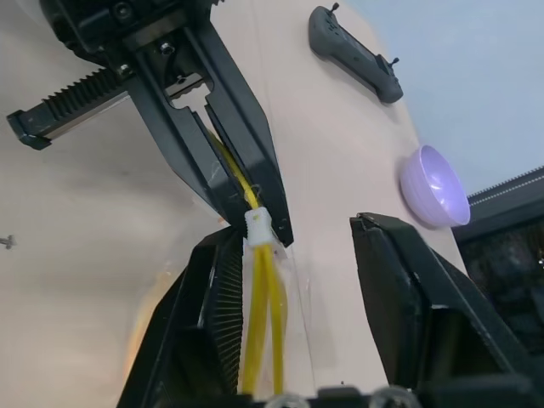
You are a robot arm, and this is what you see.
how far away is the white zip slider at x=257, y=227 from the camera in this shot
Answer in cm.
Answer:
10.1 cm or so.
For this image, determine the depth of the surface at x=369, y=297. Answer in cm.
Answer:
Somewhere near 8.0 cm.
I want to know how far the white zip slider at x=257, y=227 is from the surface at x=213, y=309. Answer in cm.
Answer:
The distance is about 3.9 cm.
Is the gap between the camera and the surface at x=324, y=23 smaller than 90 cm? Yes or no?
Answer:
Yes.
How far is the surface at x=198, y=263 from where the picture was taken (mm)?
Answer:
Looks like 74 mm.
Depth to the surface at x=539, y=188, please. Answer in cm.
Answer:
That's 60.1 cm.
